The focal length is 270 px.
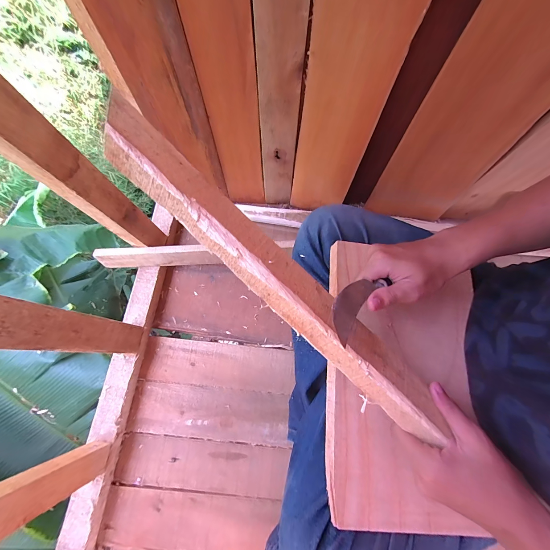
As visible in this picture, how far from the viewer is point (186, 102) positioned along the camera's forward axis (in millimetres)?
401

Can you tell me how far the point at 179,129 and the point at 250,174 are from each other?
0.155 metres

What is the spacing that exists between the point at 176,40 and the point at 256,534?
0.751 meters

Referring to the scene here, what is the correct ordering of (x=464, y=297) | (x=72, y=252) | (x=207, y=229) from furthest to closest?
1. (x=72, y=252)
2. (x=464, y=297)
3. (x=207, y=229)

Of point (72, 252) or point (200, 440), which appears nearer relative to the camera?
point (200, 440)

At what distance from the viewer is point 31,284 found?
101.8 cm

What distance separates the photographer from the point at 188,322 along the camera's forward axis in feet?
1.885

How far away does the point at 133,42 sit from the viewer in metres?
0.327

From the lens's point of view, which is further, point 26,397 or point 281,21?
point 26,397

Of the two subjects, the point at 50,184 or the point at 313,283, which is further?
the point at 50,184

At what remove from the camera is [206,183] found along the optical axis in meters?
0.263

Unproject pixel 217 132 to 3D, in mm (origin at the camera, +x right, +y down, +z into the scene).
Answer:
(-97, -242, 453)

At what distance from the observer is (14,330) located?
281mm

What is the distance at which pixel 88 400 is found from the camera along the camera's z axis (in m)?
0.986

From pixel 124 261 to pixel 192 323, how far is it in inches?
7.37

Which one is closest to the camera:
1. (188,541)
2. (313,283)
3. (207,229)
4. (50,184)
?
(207,229)

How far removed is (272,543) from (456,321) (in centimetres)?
42.6

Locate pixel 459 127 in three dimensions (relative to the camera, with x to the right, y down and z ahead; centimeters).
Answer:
(28.6, -22.9, 41.3)

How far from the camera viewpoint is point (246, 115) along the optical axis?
0.417 meters

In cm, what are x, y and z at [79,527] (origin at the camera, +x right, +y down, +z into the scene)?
(-31.8, 41.0, 43.3)

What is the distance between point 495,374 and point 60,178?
547 millimetres

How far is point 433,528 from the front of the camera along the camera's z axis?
0.282 meters

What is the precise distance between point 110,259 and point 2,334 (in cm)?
28.2
